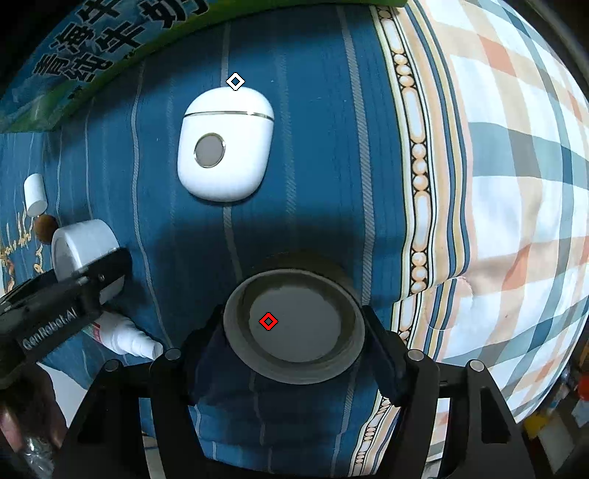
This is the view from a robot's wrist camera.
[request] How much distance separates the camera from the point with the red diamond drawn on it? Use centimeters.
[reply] 9.9
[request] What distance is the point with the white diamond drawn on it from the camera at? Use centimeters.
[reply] 8.9
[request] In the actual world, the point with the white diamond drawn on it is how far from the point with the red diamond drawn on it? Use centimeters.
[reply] 11.9
